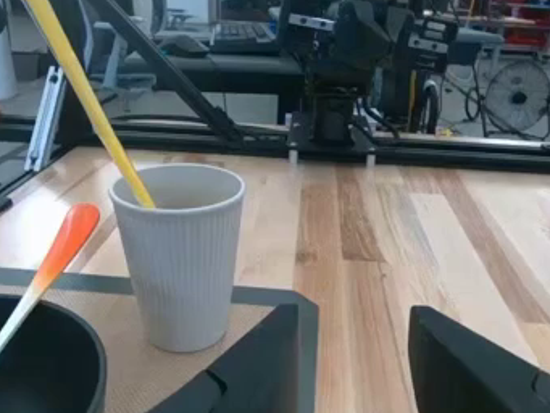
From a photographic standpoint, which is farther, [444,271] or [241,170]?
[241,170]

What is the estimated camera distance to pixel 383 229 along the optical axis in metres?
0.534

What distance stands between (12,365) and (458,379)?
26.4 cm

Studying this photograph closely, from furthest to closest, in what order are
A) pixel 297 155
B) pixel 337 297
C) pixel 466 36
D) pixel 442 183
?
pixel 466 36
pixel 297 155
pixel 442 183
pixel 337 297

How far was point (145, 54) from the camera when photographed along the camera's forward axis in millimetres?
705

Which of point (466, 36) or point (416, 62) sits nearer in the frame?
point (416, 62)

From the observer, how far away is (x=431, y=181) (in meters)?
0.677

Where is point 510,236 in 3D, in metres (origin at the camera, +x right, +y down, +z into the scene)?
(0.247, 0.031, 0.533)

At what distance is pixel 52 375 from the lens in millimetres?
269

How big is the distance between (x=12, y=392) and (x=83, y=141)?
0.540 meters

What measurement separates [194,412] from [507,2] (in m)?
5.480

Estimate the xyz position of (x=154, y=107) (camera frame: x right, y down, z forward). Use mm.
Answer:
(-209, -171, 933)

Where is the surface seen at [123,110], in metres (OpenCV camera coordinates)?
(-0.246, -0.155, 0.877)

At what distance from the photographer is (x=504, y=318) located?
390 millimetres

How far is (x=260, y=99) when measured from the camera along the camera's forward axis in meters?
1.160

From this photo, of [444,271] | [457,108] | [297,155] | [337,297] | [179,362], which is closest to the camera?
[179,362]

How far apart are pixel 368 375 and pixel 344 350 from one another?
0.091ft

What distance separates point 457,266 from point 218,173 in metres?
0.244

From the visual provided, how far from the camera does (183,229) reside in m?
0.295

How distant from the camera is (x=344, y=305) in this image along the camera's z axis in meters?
0.401

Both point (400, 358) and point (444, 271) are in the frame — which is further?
point (444, 271)

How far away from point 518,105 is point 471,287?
488.8cm

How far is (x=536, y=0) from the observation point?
4.696 metres
